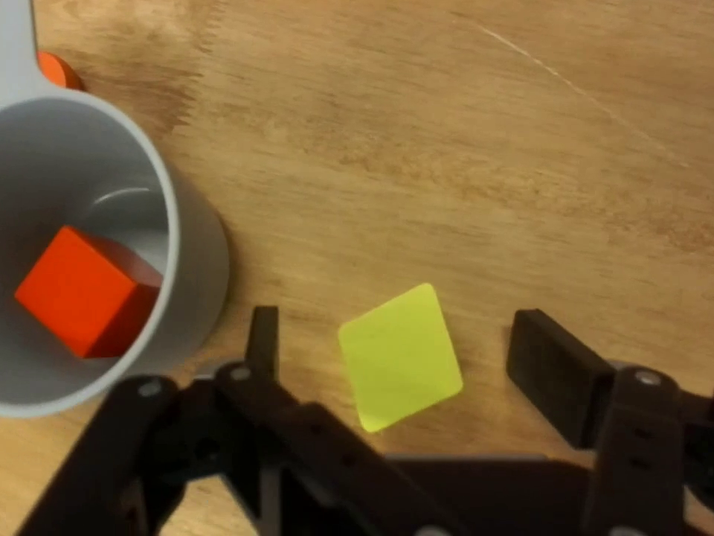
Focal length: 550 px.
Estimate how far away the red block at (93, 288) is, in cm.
16.3
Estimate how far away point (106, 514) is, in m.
0.08
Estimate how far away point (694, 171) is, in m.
0.16
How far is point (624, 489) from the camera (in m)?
0.08
